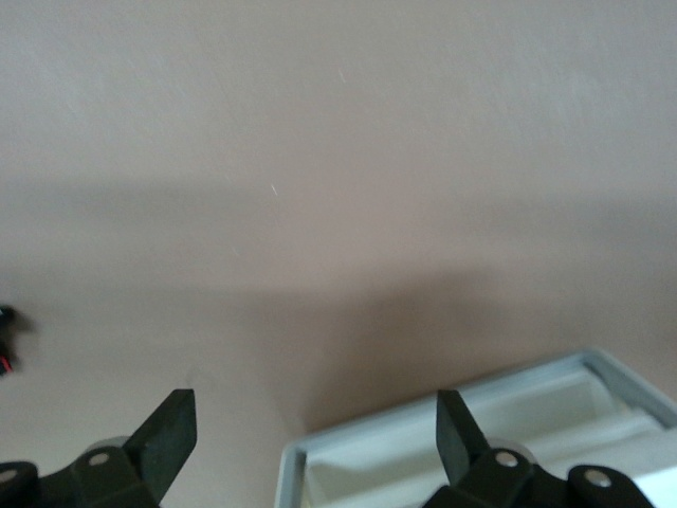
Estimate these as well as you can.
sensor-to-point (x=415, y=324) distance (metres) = 0.343
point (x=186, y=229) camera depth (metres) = 0.322
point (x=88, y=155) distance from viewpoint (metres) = 0.306
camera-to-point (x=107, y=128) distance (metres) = 0.301
